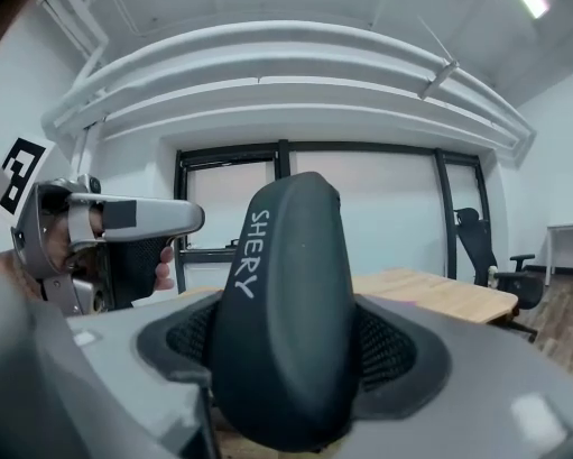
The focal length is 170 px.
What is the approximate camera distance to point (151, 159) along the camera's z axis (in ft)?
3.230

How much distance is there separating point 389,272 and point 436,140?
4.728 feet

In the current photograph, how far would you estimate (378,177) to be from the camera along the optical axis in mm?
1418

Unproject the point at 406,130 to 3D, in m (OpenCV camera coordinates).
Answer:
(1.022, -0.811, 1.109)

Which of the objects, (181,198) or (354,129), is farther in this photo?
(181,198)

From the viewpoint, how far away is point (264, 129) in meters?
1.101

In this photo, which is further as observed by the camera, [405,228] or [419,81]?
[405,228]

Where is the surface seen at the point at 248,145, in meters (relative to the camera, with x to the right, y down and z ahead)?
(-0.321, -0.695, 1.287)

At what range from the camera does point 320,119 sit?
104.2 cm

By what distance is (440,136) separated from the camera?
112.6 centimetres

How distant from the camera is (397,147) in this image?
1.399 m

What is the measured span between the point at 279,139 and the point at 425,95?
1.237m

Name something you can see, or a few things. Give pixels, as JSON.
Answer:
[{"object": "case", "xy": [285, 305]}]

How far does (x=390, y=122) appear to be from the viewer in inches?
42.18

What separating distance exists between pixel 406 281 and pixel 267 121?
1.299 metres

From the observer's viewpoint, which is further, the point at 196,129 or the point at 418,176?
the point at 418,176

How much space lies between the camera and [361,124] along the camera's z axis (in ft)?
3.481

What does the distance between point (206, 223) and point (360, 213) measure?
1315mm
